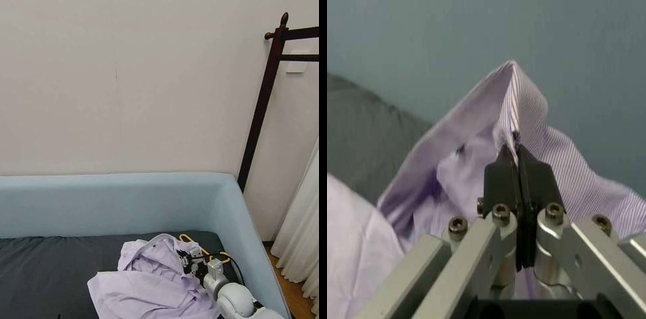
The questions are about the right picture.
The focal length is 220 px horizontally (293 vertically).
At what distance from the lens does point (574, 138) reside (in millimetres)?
480

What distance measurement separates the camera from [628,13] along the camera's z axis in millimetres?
367

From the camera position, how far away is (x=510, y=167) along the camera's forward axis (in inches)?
4.89

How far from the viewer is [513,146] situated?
0.450 feet
